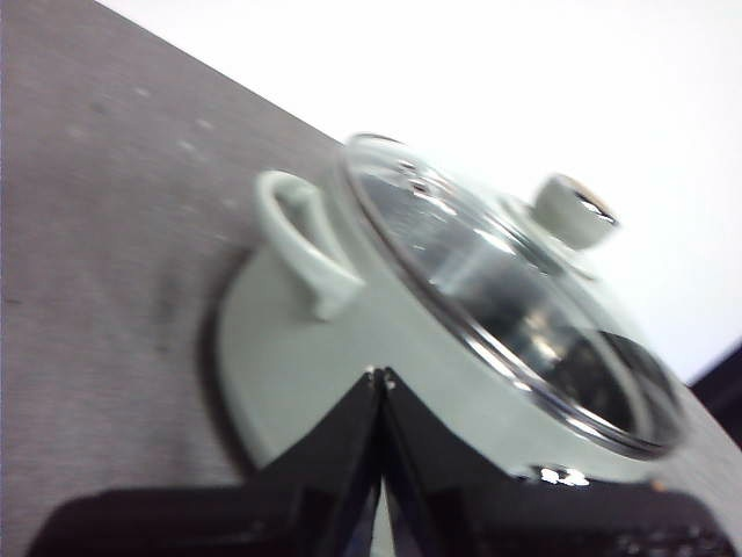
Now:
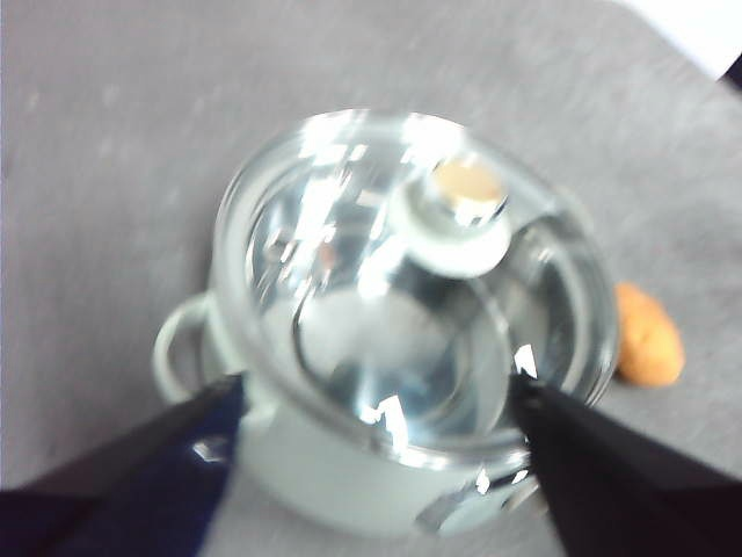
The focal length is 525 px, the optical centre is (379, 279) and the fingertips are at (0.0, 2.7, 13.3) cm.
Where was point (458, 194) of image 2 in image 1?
[586, 193]
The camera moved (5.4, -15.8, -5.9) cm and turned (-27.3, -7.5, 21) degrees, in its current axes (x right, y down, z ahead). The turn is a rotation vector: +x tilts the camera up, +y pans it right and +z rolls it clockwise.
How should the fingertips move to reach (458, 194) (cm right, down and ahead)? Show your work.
In image 1: (586, 193)
Lens distortion: small
Without the rotation = (586, 193) rotated by (27.3, 7.5, -21) degrees = (625, -245)
Parallax in y = -245 - 194 = -439 px
Pixels from centre = -245 - 279 = -524 px
Depth = (focal length · move down - pixels from centre · move ahead) / parallax = (525 · (-15.8) - (-524) · (-5.9)) / (-439) = (-8295 - 3091.6) / (-439) = -11386.6 / (-439) = 25.9 cm
Right of the camera = (x - centre x) · depth / focal length = (458 - 379) · 25.9 / 525 = 3.9 cm
Down from the camera = (y - centre y) · depth / focal length = (194 - 279) · 25.9 / 525 = -4.2 cm
From the fingertips = (right, down, depth) - fingertips = (3.9, -4.2, 25.9) - (0.0, 2.7, 13.3) = (3.9, -6.9, 12.6) cm
Between the fingers? no
